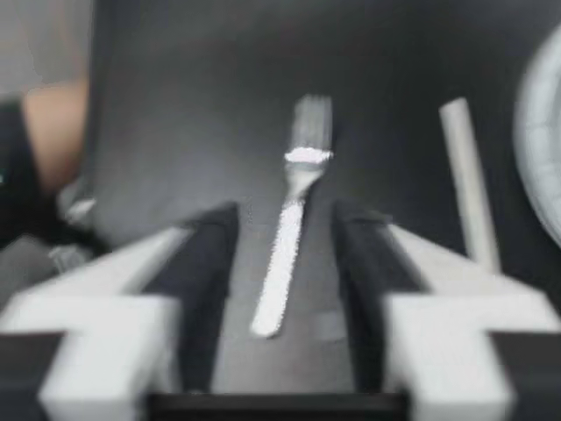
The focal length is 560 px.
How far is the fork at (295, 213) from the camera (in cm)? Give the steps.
Physical size ≈ 19.1 cm
Opposite edges: (269, 336), (321, 96)
Size in the image = √((321 − 269)² + (336 − 96)²) = 246 px
Depth = focal length × physical size / size in the image = 560 × 19.1 / 246 = 43.5 cm
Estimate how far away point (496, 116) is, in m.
0.40
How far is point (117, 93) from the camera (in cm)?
51.2
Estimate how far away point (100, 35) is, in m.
0.54
